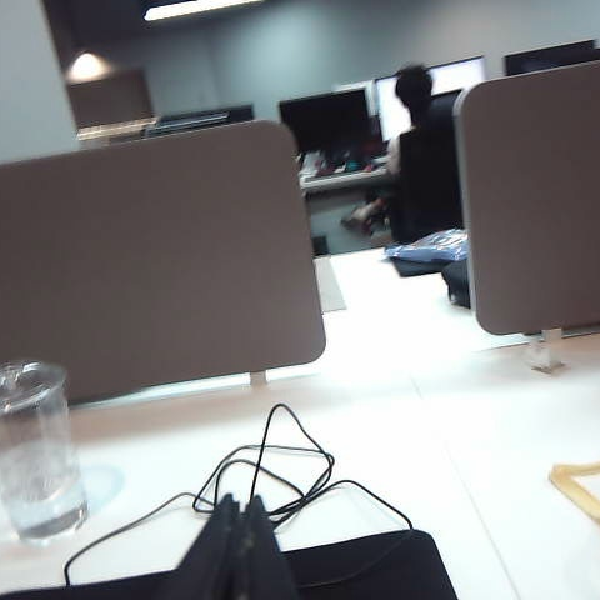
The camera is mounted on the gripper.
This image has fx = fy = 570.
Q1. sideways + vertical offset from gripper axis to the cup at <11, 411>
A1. left 23.4 cm, then down 24.5 cm

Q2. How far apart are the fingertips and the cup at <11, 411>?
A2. 44.3 cm

